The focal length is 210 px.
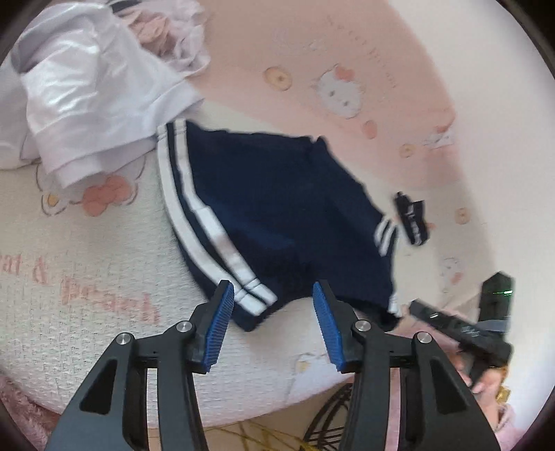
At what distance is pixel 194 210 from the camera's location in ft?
0.575

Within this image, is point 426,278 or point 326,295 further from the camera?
point 426,278

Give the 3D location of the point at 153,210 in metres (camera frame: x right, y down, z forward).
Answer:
(-0.108, -0.019, 0.169)

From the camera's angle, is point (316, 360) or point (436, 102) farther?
point (436, 102)

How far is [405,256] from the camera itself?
42.2 cm

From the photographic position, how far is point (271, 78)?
1.189 feet

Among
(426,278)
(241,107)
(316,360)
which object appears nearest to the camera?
(316,360)

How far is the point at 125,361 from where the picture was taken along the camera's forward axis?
0.049 m

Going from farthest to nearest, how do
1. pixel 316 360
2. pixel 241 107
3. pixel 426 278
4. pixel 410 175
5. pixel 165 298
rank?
pixel 410 175 > pixel 426 278 > pixel 241 107 > pixel 316 360 > pixel 165 298

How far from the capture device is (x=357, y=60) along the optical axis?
386 mm

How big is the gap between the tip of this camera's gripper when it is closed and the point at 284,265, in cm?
7.4

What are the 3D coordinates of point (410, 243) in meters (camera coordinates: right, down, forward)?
(0.349, 0.030, 0.470)

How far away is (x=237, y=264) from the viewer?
0.174m

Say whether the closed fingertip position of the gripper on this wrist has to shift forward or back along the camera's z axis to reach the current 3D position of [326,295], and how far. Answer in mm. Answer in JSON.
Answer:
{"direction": "back", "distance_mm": 35}

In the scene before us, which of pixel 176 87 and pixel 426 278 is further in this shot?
pixel 426 278

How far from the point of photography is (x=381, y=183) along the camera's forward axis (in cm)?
50.9

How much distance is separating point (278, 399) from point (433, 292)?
533 millimetres

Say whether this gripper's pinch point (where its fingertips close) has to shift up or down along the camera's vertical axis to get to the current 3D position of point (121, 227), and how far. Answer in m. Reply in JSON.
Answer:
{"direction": "up", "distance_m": 0.039}

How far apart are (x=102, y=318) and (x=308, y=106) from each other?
1.662 feet

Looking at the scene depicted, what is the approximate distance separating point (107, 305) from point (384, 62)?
723 mm

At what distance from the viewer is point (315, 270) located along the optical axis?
22.8 centimetres

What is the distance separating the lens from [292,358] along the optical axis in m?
0.185

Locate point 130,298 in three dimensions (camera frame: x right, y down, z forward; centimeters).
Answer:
(-11.0, 5.0, 13.1)

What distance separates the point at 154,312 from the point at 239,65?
435 millimetres

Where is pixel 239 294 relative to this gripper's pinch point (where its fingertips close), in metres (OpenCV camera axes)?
(-0.027, 0.015, 0.035)

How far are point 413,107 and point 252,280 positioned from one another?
0.724 meters

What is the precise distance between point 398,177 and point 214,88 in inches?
23.01
